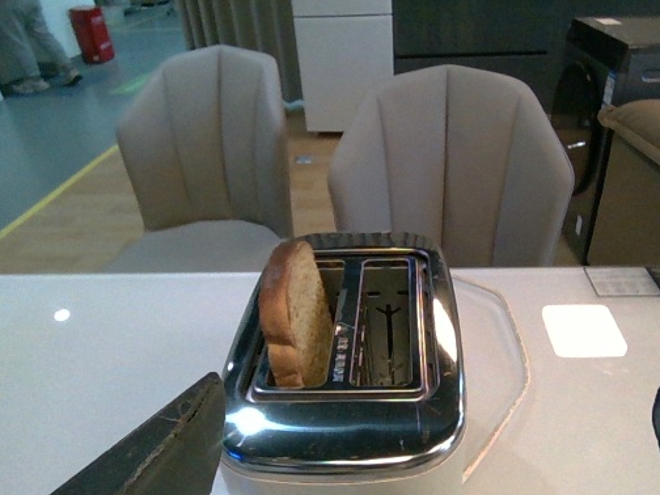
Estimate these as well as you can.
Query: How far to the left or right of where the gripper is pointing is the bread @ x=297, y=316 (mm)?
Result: left by 72 mm
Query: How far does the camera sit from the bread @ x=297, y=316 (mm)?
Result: 338 mm
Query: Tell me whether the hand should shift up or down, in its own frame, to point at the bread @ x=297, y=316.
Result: down
